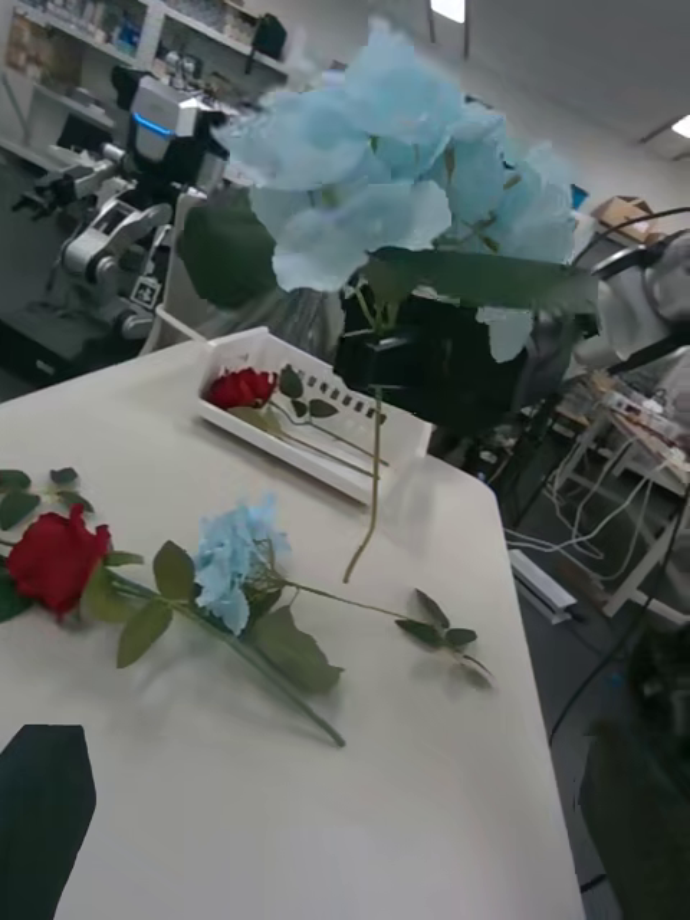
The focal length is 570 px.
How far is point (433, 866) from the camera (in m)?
0.41
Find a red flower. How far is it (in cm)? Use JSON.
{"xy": [59, 555], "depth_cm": 42.5}
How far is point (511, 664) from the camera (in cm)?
67.7
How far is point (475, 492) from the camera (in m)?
1.14
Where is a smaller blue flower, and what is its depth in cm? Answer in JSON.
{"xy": [239, 552], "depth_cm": 50.7}
